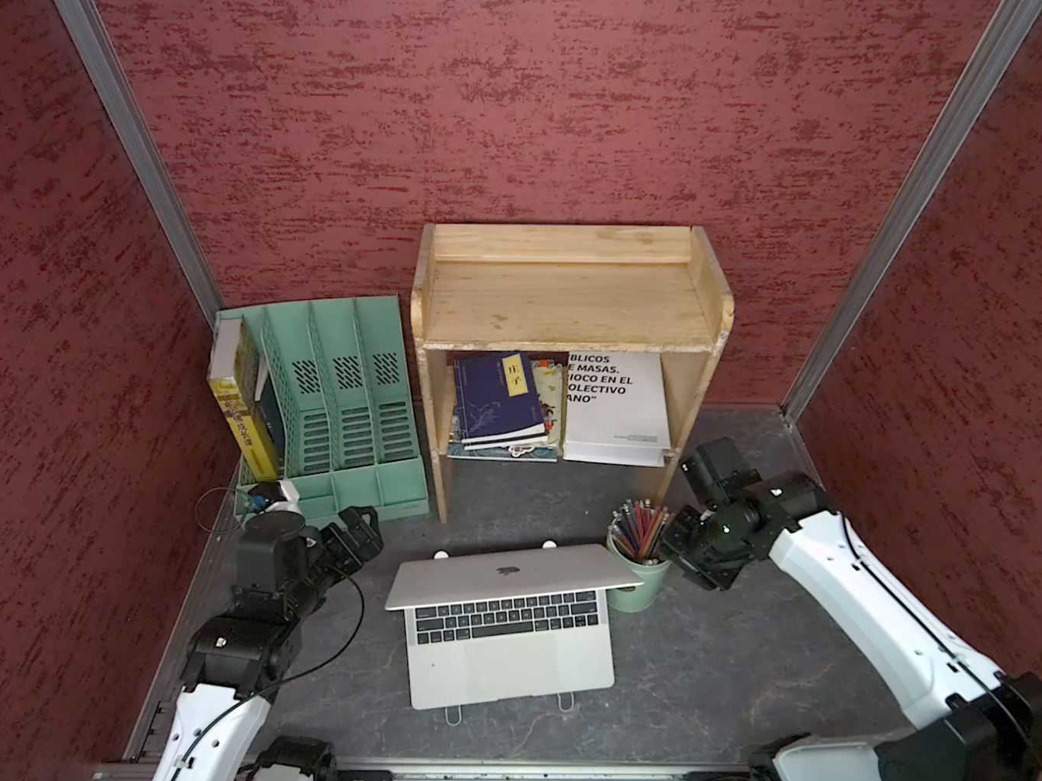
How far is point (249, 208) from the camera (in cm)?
92.7
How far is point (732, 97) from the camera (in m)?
0.796
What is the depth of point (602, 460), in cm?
87.2
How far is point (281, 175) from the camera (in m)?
0.882
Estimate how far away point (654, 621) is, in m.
0.927
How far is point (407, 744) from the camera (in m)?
0.806
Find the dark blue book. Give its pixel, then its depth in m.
(497, 397), 0.905 m
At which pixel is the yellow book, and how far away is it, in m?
(232, 372), 0.909 m
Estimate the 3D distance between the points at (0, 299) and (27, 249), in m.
0.076
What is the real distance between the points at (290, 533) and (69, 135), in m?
0.633
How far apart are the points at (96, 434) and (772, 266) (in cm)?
111.8
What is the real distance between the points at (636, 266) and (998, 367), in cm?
50.6
